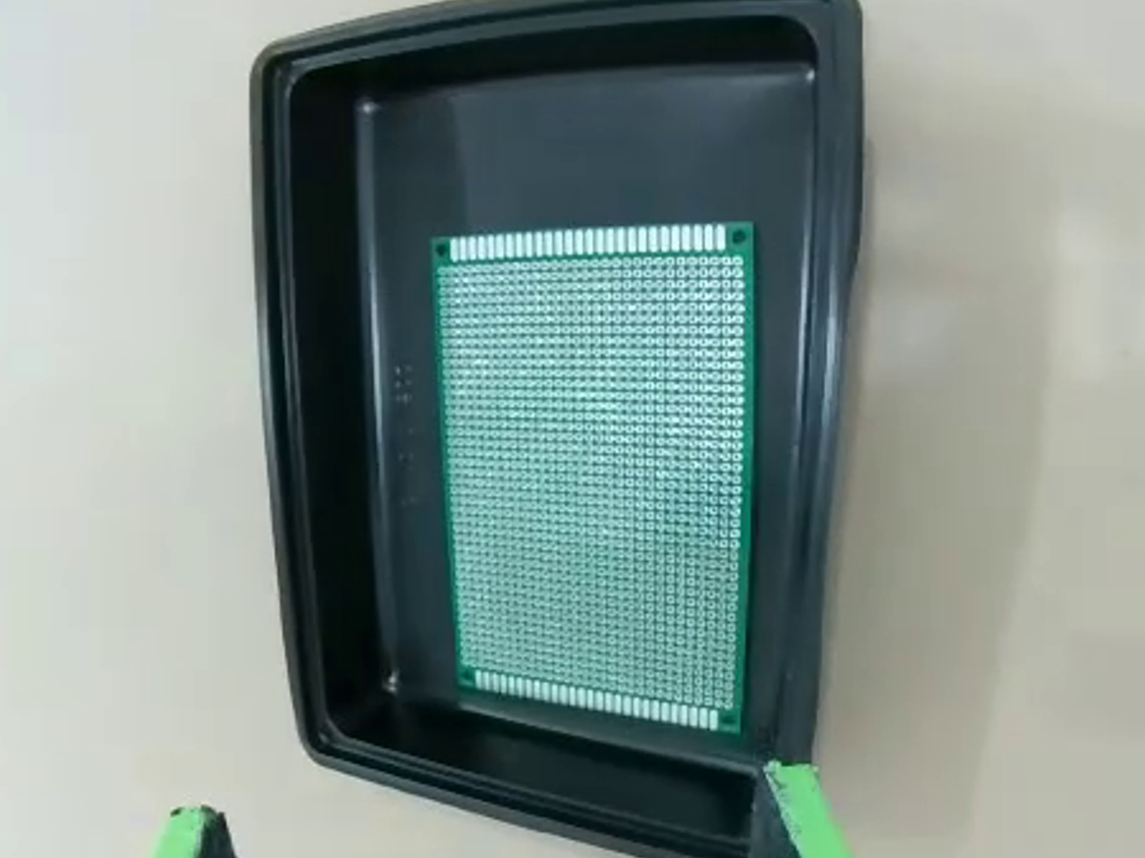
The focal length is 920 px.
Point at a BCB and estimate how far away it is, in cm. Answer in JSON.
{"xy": [594, 464], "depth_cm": 21.7}
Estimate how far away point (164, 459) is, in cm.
28.4
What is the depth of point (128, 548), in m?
0.306
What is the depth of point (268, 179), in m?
0.199
